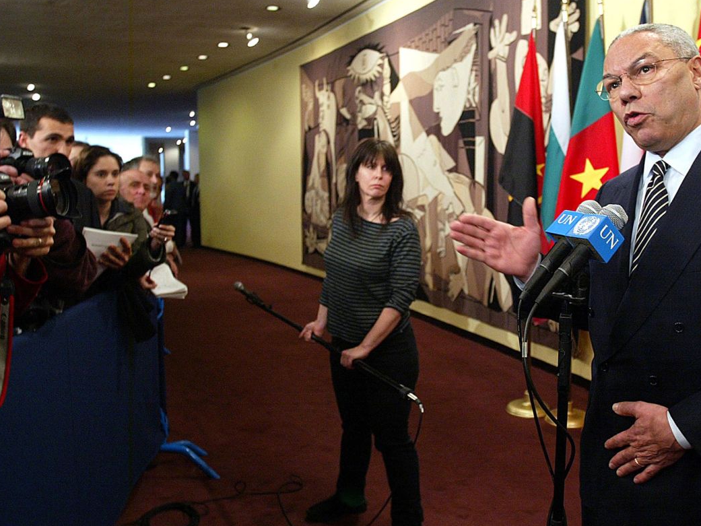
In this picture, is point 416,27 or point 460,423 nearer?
point 460,423

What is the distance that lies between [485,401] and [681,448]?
329 centimetres

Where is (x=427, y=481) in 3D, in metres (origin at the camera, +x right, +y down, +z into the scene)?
(0.36, 1.00, 3.22)

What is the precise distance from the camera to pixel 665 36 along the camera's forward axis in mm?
1266

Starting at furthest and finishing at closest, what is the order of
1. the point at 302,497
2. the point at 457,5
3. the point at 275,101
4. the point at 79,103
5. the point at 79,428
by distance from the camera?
the point at 79,103, the point at 275,101, the point at 457,5, the point at 302,497, the point at 79,428

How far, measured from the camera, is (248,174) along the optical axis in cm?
1283

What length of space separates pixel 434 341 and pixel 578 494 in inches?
121

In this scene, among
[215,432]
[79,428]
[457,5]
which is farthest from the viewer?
[457,5]

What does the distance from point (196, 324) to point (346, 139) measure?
9.77ft

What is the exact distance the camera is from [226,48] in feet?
35.9

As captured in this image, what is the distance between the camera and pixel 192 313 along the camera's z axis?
7.64 meters

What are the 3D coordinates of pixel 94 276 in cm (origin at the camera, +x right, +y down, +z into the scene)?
(-90, 5, 253)

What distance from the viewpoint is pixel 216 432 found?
3.92m

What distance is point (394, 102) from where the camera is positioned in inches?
289

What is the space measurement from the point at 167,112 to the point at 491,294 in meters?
16.6

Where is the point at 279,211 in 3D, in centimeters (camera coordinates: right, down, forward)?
(-113, -82, 1138)

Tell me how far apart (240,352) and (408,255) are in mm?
3601

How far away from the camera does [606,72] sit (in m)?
1.33

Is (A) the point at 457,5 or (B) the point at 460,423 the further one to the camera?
(A) the point at 457,5

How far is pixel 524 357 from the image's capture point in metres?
1.13

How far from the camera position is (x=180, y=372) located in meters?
5.19

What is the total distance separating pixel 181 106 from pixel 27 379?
699 inches

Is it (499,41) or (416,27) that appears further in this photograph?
(416,27)
